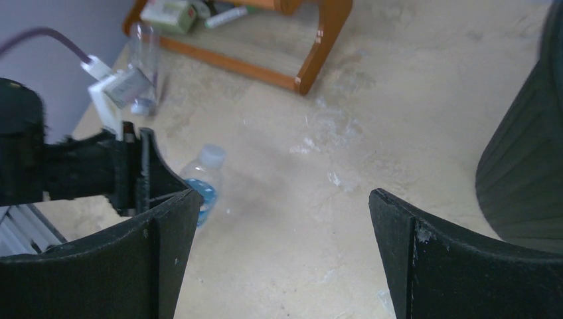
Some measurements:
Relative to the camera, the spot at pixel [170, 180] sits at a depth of 13.0 inches.
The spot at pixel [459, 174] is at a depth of 14.6 inches.
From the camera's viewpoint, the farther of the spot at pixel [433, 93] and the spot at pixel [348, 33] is the spot at pixel [348, 33].
